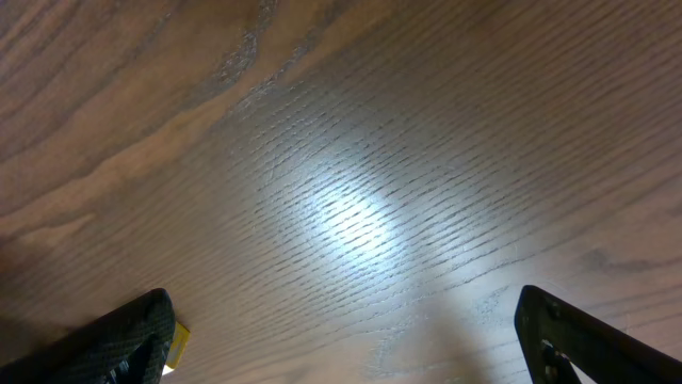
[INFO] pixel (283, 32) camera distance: 6 inches
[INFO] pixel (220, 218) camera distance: 8 inches
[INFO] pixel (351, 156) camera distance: 7 inches
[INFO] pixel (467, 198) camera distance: 8 inches
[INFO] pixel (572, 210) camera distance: 8 inches
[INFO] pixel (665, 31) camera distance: 6 inches
